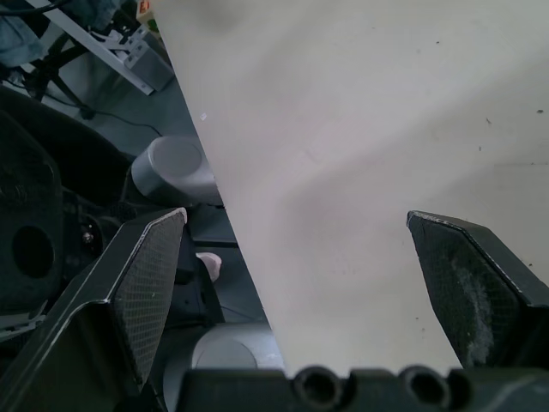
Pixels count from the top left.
Q1. Let me know the depth of the point at (274, 182). In mm, please.
A1. Approximately 160 millimetres.

Q2. If you measured straight from the point at (514, 184) to the point at (348, 245) with a ruler, what would you get? In mm, please.
A2. Straight line: 60 millimetres.

Q3. Which is closest to the camera between the point at (473, 328) and the point at (514, 184)?
A3. The point at (473, 328) is closest.

Q4. what is distance of the point at (360, 354) to the camera
In mm, please.
A4. 114 millimetres.

Q5. The point at (360, 354) to the point at (473, 328), how far? In mm, please.
A5. It's about 52 millimetres.

Q6. Say the depth of the point at (368, 36). In mm, please.
A6. It's roughly 158 millimetres from the lens.

Q7. How far back from the lens is the point at (348, 245)? In mm, please.
A7. About 133 millimetres from the camera.

